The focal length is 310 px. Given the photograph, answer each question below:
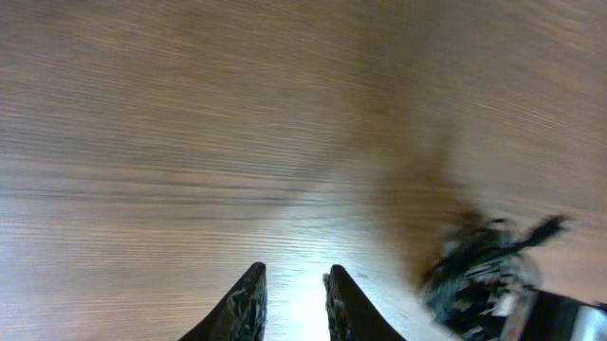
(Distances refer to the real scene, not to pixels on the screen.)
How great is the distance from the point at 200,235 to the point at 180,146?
5.6 centimetres

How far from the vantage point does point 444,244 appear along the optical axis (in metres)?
0.265

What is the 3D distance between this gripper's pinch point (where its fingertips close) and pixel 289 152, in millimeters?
103

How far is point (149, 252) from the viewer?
17.8 cm

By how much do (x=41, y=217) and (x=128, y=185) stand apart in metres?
0.043

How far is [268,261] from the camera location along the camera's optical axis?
20.9cm

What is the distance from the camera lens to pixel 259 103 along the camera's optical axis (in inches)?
6.77

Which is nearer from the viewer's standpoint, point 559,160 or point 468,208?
point 468,208

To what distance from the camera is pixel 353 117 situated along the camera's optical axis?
0.195 metres

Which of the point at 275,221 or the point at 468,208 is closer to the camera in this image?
the point at 275,221

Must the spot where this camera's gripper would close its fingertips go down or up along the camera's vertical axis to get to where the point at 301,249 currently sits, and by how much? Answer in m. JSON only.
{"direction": "down", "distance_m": 0.021}

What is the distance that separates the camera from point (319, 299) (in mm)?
236

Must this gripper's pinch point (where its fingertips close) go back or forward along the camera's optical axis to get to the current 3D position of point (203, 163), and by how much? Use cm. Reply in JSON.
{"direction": "forward", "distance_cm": 7.7}

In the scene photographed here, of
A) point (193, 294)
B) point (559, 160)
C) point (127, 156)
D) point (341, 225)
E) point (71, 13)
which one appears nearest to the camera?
point (71, 13)

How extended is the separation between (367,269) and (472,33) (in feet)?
0.610

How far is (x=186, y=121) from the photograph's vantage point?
0.162m

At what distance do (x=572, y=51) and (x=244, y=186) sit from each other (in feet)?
0.916

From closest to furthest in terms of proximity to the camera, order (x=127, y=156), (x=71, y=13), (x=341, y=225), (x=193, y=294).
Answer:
(x=71, y=13)
(x=127, y=156)
(x=193, y=294)
(x=341, y=225)

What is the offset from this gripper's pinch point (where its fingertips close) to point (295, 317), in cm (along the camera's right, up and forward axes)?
(-0.6, -7.8, 13.9)

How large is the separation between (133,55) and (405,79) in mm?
156

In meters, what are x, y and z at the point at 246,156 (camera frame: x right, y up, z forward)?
(-0.034, 0.008, 0.179)

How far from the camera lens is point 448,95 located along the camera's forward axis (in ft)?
0.704

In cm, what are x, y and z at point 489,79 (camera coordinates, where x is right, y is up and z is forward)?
(13.6, 6.7, 22.4)

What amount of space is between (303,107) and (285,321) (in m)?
0.160

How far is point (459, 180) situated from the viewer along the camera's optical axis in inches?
9.66

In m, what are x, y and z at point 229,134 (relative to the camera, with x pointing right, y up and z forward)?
(-0.042, 0.021, 0.172)
